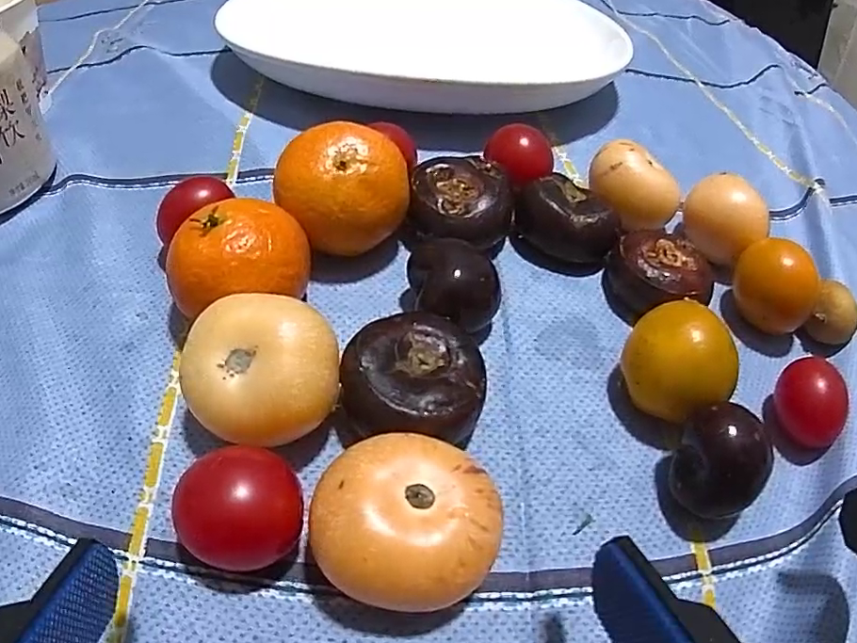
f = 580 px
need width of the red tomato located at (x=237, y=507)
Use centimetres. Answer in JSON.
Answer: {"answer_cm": 3.1}
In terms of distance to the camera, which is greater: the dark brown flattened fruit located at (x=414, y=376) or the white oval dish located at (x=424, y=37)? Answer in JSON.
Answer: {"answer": "white oval dish"}
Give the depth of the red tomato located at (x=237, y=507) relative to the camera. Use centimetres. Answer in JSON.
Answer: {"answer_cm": 12.3}
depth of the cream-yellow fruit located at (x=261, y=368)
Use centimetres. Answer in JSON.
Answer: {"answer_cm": 14.2}
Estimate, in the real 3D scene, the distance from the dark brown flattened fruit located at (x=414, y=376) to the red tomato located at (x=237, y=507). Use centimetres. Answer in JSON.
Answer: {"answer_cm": 5.8}
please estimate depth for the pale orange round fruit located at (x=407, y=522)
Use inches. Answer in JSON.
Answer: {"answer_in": 4.7}
